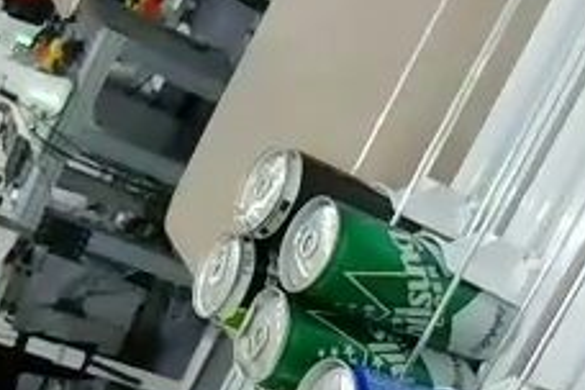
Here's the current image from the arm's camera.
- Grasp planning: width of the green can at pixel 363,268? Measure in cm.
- Somewhere near 5.1 centimetres.
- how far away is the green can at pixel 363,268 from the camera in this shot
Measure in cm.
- Close to 46.0 centimetres.
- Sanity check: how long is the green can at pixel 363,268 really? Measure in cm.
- I'd guess 13.2 centimetres.
